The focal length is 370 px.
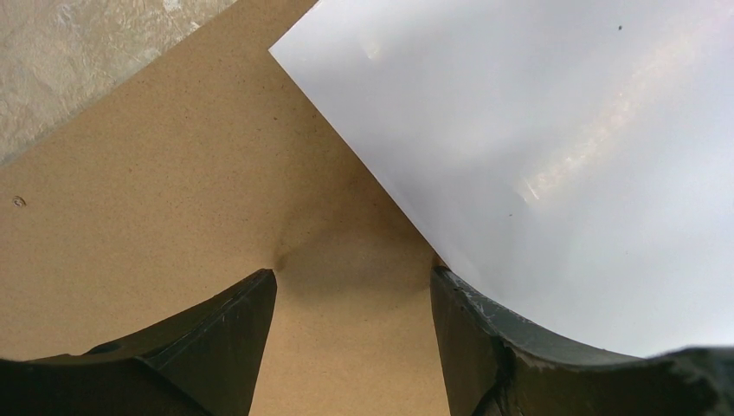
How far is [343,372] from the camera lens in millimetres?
180

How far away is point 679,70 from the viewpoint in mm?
105

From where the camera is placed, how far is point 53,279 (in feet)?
0.548

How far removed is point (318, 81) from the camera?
0.408 ft

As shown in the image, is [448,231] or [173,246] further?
[173,246]

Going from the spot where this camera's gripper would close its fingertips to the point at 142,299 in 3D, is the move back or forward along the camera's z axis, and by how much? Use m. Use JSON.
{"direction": "forward", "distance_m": 0.020}

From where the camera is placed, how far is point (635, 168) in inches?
4.50

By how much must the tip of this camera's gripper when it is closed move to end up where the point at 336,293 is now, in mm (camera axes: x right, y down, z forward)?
(-8, 10, 12)

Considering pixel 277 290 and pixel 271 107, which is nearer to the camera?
pixel 271 107

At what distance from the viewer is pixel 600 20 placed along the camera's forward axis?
0.332ft

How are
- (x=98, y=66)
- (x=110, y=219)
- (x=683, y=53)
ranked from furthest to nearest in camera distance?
(x=110, y=219)
(x=98, y=66)
(x=683, y=53)

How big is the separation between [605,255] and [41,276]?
0.233 m

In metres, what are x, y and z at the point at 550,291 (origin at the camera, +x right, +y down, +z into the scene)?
(0.065, 0.029, 0.135)

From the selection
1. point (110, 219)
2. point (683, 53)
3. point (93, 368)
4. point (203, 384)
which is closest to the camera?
point (93, 368)

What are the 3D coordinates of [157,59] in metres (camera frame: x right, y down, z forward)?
(-0.072, -0.051, 0.124)

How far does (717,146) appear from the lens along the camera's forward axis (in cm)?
11.3

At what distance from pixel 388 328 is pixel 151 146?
121mm

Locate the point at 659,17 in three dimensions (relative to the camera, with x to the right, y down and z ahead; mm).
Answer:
(80, -54, 102)

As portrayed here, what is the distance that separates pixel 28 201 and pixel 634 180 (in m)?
0.226

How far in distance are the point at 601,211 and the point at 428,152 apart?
0.059 metres

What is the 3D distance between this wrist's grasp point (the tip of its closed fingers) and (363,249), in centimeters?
1.1

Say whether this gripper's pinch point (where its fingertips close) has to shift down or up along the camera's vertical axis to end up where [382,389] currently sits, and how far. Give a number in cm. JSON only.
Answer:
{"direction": "down", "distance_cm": 6.3}

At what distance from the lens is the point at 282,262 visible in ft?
0.510

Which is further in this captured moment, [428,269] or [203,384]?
[428,269]

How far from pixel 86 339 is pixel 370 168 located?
16.8 cm

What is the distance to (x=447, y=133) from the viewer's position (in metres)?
0.116

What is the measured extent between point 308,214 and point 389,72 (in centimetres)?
6.3
